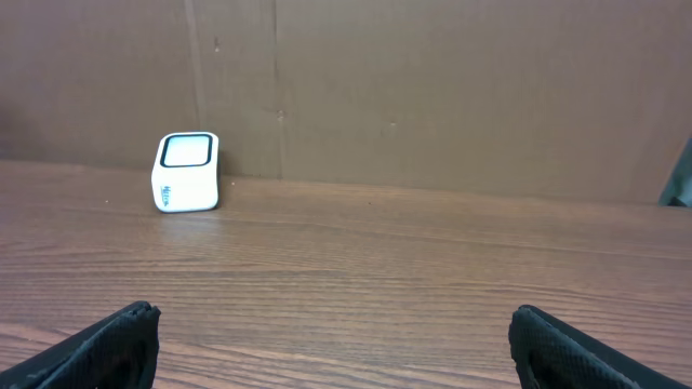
- What's the length of the vector from the surface at 622,81 to the surface at 359,227?
[a] 12.3 in [b] 8.5 in [c] 17.7 in [d] 5.9 in
- c
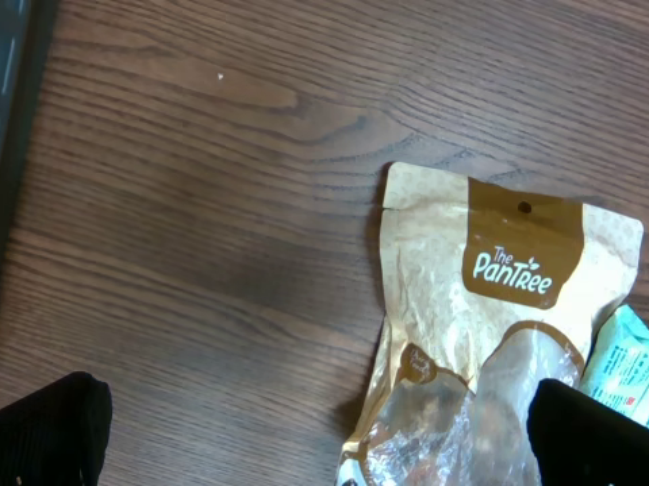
- What's the length of the vector from the surface at 307,419 to the surface at 369,70?
[a] 8.3 in [b] 4.2 in
- a
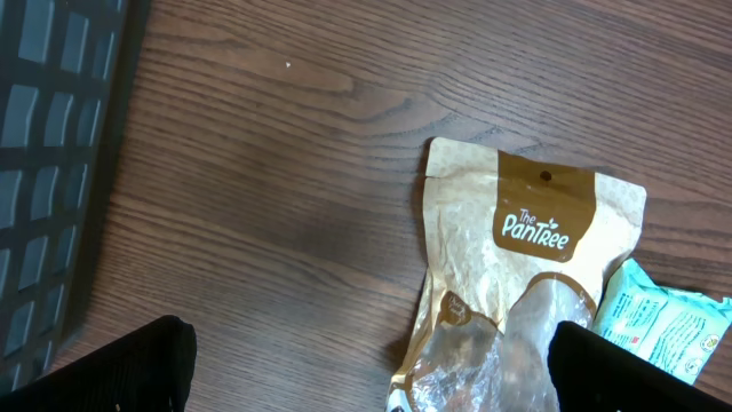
- What's the length of the vector from the surface at 229,148 to the surface at 551,298?
[a] 18.4 in [b] 9.3 in
- b
